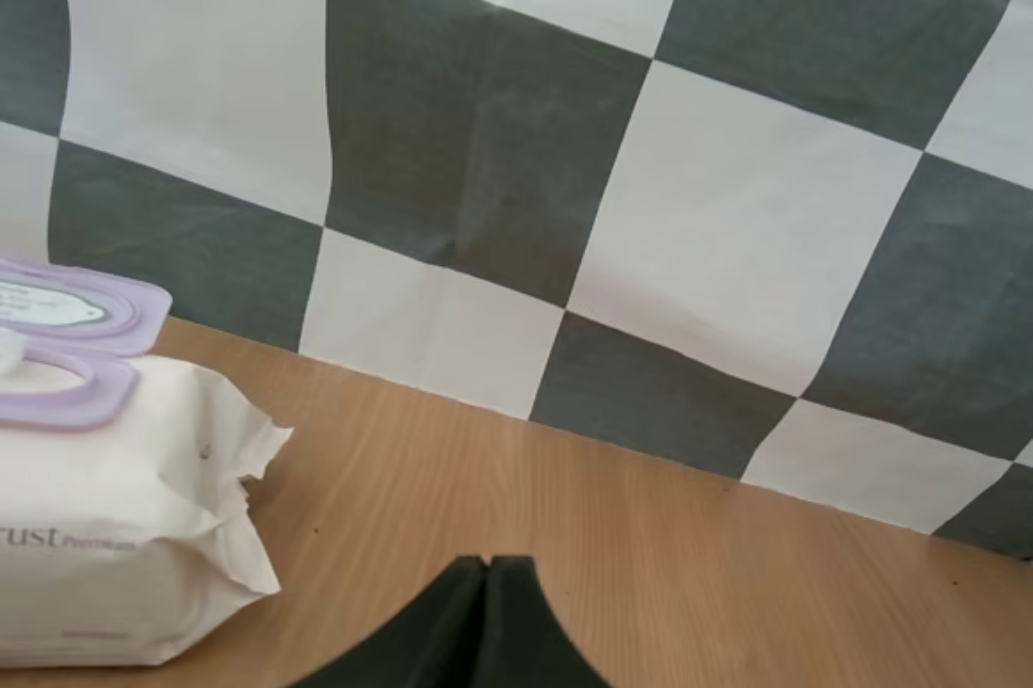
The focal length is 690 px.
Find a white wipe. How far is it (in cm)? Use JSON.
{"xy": [132, 553], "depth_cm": 20.0}
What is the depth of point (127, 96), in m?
0.386
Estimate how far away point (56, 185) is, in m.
0.403
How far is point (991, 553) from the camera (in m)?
0.516
